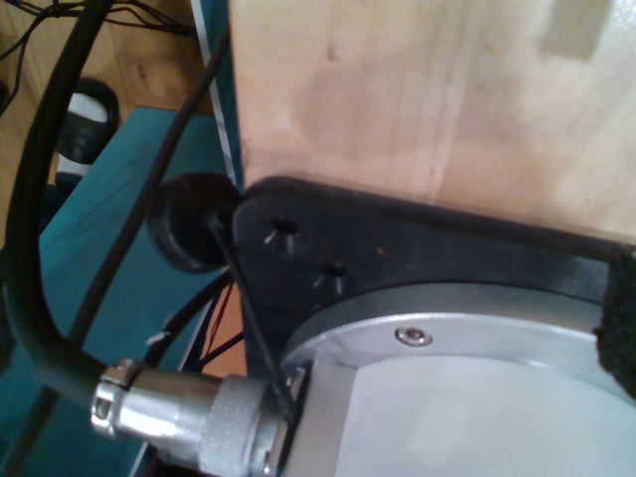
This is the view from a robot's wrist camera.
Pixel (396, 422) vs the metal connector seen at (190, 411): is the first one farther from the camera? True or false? False
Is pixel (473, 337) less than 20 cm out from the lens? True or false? True
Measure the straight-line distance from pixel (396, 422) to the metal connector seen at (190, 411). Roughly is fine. 0.05 m
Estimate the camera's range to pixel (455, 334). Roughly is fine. Approximately 0.14 m.
